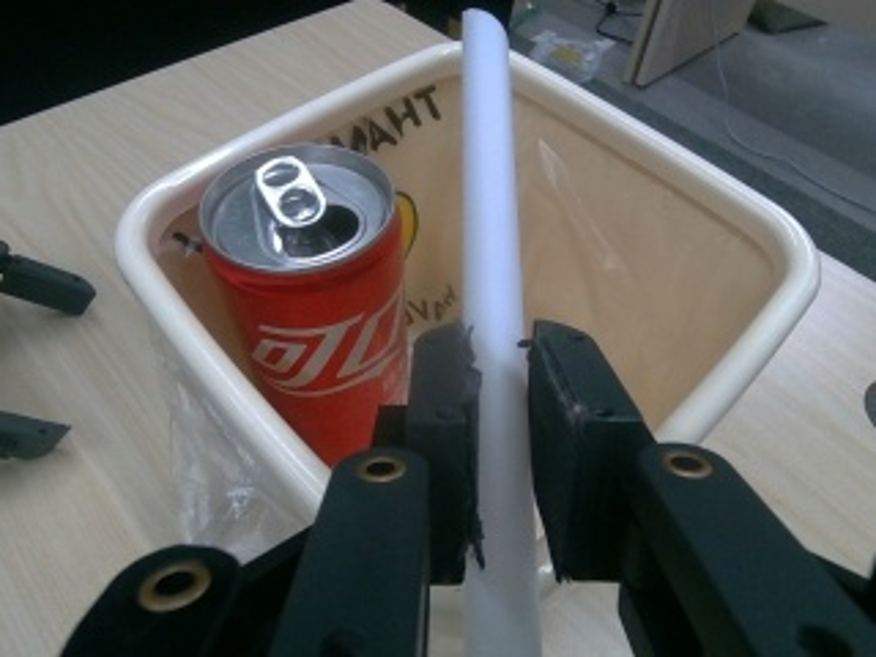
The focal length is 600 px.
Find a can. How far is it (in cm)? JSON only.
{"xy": [307, 305], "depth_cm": 15.9}
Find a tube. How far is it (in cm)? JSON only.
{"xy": [488, 192], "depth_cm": 12.7}
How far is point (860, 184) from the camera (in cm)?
146.0
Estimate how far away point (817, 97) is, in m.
1.679
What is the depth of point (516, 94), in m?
0.226
